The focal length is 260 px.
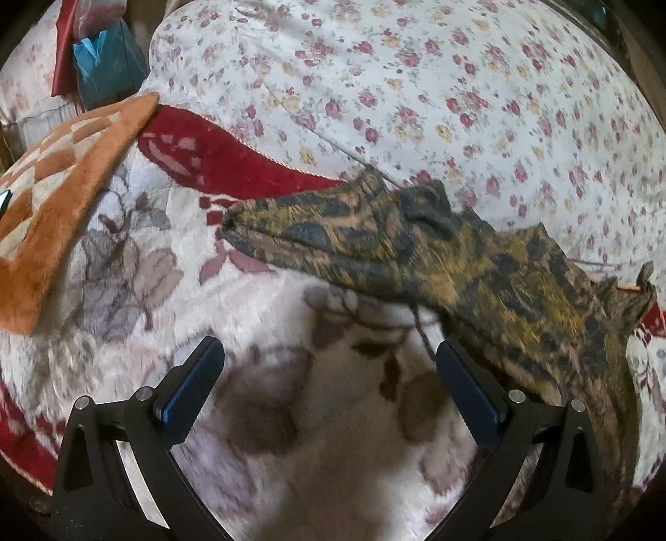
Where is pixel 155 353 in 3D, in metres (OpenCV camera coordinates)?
(-0.137, 0.063, 0.161)

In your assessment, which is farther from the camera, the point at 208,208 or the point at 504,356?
the point at 208,208

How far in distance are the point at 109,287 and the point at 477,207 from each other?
47.4 centimetres

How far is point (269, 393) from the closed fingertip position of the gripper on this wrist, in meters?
0.05

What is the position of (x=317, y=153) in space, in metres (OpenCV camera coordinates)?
(-0.018, -0.176, 0.349)

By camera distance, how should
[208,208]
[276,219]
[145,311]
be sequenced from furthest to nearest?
[208,208] → [276,219] → [145,311]

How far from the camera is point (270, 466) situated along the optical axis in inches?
4.46

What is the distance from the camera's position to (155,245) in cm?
22.8

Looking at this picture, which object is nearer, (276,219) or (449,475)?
(449,475)

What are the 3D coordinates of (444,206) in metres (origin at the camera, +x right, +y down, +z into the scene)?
(0.100, -0.058, 0.203)

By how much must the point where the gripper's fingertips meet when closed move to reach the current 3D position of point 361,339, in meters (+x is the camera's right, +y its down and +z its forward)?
(0.024, 0.014, 0.054)

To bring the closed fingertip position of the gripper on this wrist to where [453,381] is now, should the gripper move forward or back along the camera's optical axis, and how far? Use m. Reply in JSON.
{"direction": "back", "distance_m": 0.041}

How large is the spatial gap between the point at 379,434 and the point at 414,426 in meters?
0.03

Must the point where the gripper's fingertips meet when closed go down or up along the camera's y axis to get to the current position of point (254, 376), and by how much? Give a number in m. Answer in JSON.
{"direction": "down", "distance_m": 0.031}

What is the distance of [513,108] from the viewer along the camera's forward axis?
262 mm

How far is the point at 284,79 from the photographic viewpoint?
31.4cm

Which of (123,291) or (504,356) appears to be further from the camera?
(123,291)

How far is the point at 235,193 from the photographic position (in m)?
0.31

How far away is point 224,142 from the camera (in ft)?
1.03

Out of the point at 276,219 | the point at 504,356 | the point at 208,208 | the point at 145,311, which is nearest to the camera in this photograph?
the point at 504,356

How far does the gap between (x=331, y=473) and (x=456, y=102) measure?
450 millimetres

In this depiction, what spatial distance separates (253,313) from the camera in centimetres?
19.3

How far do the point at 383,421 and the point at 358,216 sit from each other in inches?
6.56

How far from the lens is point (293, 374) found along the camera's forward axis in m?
0.15

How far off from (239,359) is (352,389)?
79 millimetres

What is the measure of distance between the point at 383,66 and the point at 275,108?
182mm

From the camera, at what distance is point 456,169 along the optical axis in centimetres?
31.6
